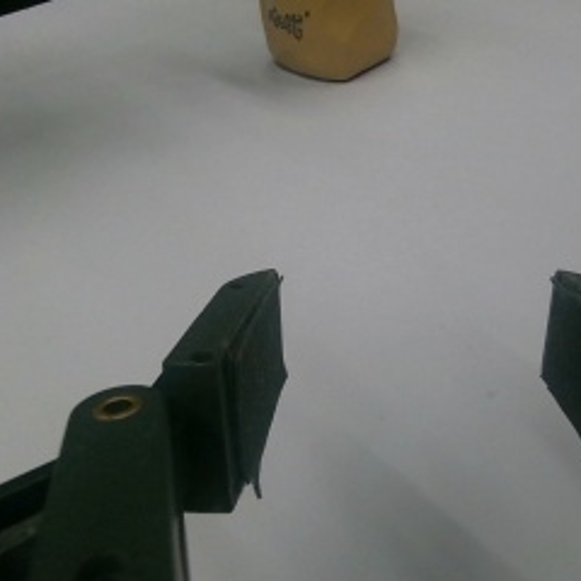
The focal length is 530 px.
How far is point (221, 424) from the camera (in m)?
0.071
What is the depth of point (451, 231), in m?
0.208
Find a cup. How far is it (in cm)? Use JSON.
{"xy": [328, 37], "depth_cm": 29.1}
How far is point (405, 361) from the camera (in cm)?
16.6
